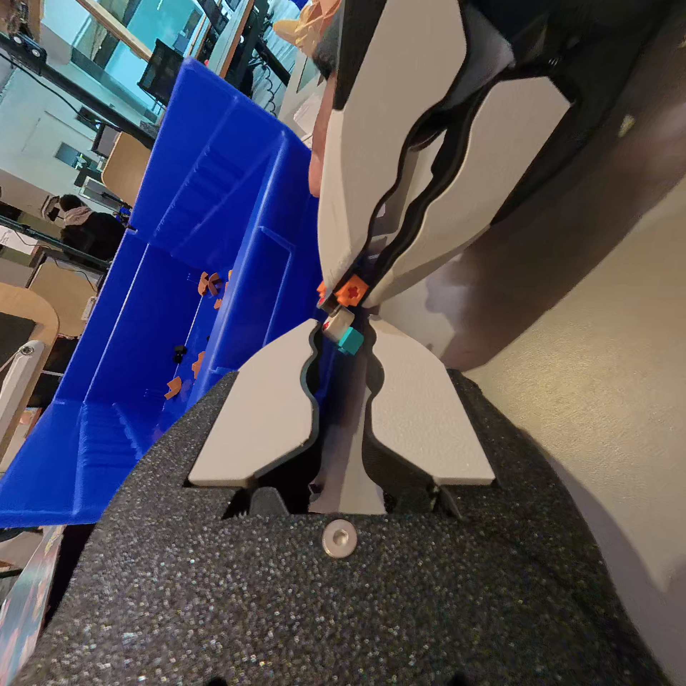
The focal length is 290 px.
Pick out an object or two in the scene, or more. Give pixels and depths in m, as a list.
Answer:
- big blue bin [208,260]: 0.347 m
- grey table [593,334]: 0.127 m

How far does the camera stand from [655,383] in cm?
11.0

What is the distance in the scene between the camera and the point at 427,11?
78 mm

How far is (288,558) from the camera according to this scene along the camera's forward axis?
0.155 ft

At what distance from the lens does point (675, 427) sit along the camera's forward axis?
103mm

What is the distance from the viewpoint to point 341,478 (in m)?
0.191

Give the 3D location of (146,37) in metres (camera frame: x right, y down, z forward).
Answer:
(-3.406, -5.303, 4.994)

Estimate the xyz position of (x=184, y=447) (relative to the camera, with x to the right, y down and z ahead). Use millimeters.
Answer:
(-38, 25, 70)

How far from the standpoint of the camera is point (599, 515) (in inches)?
4.29

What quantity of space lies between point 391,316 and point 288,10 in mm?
5727

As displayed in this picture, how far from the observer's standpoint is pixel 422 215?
0.330 feet

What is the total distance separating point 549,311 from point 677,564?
100 millimetres

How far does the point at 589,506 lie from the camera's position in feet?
0.365

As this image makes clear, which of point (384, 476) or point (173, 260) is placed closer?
point (384, 476)

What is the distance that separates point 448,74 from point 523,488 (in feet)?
0.367

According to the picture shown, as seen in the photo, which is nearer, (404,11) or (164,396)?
(404,11)

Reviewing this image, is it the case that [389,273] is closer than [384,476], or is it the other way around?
[384,476]

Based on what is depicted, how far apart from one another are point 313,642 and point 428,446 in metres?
0.042
